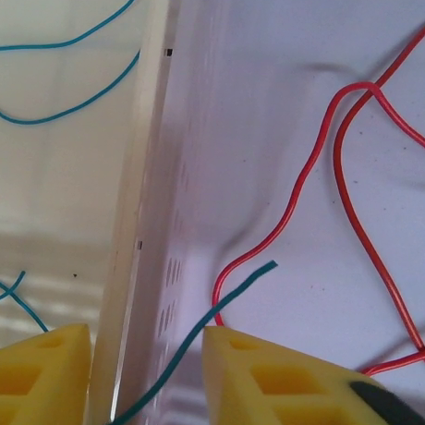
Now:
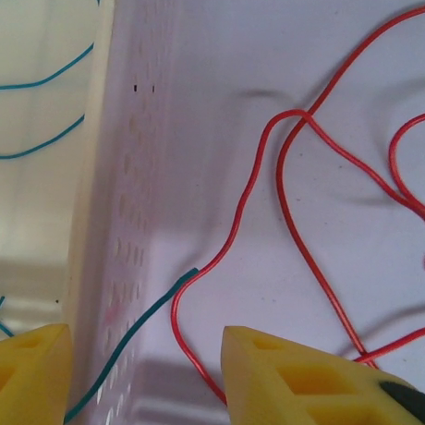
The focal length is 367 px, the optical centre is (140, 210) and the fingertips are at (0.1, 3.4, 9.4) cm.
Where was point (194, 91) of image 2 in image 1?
[247, 61]
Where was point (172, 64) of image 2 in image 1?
[222, 32]
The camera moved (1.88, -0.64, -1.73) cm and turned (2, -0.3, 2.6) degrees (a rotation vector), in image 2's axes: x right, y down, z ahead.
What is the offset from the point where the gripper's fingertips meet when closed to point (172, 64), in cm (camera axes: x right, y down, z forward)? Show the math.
Same point in image 1: (222, 32)
Lens distortion: small
Corrected for the turn = (222, 32) rotated by (-2, 0.3, -2.6) degrees = (215, 44)
Parallax in x = 215 - 172 = 43 px
Pixels from centre = 215 - 140 = 75 px
Depth = (focal length * move right - pixels from centre * move ahead) / parallax = (367 * 1.88 - 75 * (-1.73)) / 43 = (689.96 - (-129.75)) / 43 = 819.71 / 43 = 19.1 cm
Right of the camera = (x - centre x) * depth / focal length = (172 - 140) * 19.1 / 367 = 1.7 cm
Down from the camera = (y - centre y) * depth / focal length = (64 - 210) * 19.1 / 367 = -7.6 cm
From the fingertips = (right, down, depth) - fingertips = (1.7, -7.6, 19.1) - (0.1, 3.4, 9.4) = (1.6, -11.0, 9.7) cm
Between the fingers? no
